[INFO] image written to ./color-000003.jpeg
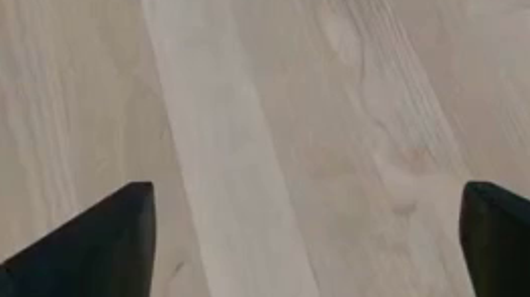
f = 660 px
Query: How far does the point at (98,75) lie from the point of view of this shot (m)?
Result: 0.319 m
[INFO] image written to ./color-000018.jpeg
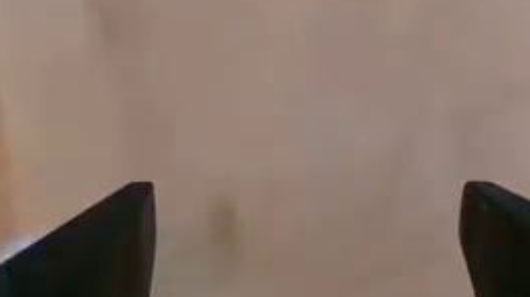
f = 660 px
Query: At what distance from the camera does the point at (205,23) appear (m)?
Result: 0.235 m
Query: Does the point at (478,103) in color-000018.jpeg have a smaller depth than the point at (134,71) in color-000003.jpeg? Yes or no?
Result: Yes
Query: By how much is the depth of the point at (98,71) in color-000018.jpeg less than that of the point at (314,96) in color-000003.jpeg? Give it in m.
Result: 0.097 m
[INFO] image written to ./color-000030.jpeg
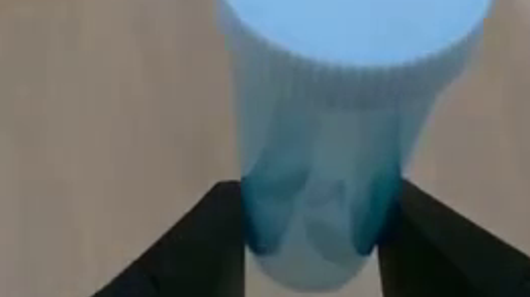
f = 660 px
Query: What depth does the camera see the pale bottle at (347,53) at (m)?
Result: 0.056 m
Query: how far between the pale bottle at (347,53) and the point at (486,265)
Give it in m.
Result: 0.034 m
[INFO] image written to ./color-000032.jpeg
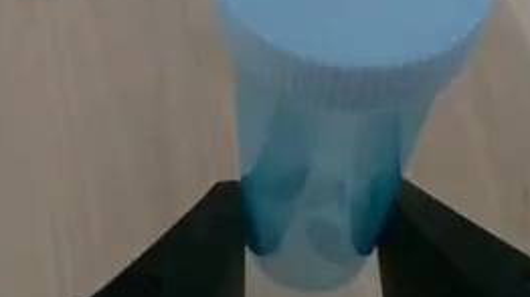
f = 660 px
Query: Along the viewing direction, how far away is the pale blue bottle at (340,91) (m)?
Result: 0.058 m
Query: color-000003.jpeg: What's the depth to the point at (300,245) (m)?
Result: 0.298 m
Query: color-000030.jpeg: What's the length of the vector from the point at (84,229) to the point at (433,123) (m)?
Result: 0.104 m
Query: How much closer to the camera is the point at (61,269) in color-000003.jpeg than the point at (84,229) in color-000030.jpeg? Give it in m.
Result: 0.112 m
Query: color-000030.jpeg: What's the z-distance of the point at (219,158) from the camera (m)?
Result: 0.191 m
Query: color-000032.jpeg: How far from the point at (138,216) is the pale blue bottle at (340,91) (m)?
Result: 0.126 m
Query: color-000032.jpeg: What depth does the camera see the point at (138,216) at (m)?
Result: 0.175 m
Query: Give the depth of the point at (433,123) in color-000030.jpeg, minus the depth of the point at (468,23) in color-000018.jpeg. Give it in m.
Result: -0.030 m
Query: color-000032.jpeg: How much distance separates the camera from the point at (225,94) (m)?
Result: 0.187 m
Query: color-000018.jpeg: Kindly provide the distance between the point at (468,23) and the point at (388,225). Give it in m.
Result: 0.073 m
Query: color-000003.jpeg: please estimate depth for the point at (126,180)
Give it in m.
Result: 0.298 m
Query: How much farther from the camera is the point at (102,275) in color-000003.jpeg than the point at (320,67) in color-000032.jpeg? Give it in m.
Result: 0.022 m
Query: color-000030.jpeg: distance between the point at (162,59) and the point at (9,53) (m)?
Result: 0.052 m
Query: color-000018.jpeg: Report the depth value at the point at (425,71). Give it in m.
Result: 0.221 m
